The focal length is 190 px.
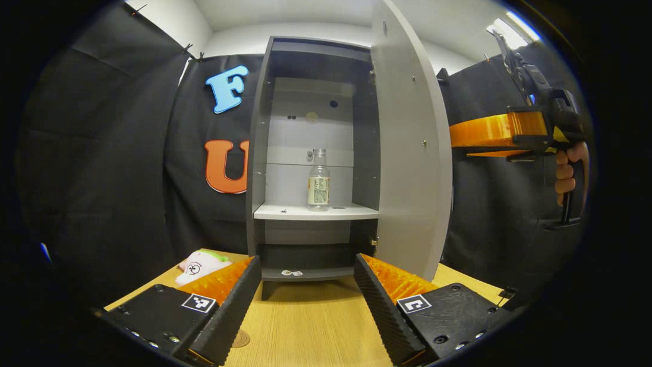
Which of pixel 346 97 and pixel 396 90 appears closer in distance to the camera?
pixel 396 90

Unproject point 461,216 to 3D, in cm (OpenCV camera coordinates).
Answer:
(87.8, 24.9, 98.9)

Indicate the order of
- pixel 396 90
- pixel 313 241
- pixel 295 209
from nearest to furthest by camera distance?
1. pixel 396 90
2. pixel 295 209
3. pixel 313 241

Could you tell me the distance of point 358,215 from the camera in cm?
47.4

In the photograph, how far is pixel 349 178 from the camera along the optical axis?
2.471 feet

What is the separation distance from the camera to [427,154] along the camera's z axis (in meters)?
0.304

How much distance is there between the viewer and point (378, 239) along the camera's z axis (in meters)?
0.476

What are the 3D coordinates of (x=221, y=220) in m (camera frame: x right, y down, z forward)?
(-0.510, 0.213, 0.819)

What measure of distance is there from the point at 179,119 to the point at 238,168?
18.99 inches

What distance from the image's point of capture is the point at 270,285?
552 millimetres

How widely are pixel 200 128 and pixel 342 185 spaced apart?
78.5 centimetres

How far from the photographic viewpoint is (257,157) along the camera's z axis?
47.1 cm

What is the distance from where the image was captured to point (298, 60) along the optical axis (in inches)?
20.59

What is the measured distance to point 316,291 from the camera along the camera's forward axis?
53.3cm

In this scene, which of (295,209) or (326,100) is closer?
(295,209)

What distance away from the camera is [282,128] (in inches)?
27.18

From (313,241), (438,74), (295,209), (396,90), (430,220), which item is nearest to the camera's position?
(430,220)

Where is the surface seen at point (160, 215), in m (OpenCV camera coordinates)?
(-0.826, 0.196, 0.679)

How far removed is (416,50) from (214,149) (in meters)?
0.932

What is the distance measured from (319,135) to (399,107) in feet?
1.288

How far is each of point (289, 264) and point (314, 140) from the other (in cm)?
51.2

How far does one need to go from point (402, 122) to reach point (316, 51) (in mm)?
388

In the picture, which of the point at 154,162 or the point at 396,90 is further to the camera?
the point at 154,162
